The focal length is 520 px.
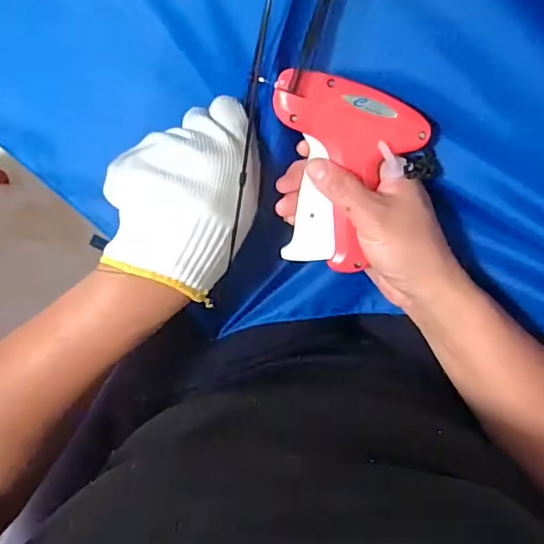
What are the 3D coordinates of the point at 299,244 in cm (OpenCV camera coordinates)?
(2.0, -2.0, 34.8)

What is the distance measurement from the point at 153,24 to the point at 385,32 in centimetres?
16.8

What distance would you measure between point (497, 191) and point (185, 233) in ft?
0.656

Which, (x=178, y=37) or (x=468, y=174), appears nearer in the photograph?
(x=468, y=174)

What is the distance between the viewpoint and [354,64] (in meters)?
0.318

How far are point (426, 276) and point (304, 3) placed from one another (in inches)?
7.30

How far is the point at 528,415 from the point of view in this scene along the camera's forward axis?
1.023 ft

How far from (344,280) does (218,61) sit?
185 mm

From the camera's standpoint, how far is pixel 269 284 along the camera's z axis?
0.399m

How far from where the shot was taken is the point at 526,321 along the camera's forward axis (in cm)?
34.7

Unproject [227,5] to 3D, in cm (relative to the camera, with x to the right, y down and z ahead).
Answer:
(-2.8, -17.7, 33.1)

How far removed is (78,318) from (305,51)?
21.4cm

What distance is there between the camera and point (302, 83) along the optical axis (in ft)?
1.035

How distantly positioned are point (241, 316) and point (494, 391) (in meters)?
0.185

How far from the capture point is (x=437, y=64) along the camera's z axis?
306 millimetres

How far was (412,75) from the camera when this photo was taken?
31.4 centimetres

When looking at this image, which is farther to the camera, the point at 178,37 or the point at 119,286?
the point at 178,37

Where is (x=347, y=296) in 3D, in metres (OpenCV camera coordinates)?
(0.060, 0.018, 0.402)

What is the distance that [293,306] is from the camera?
40.5cm

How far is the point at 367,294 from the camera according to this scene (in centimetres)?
39.9
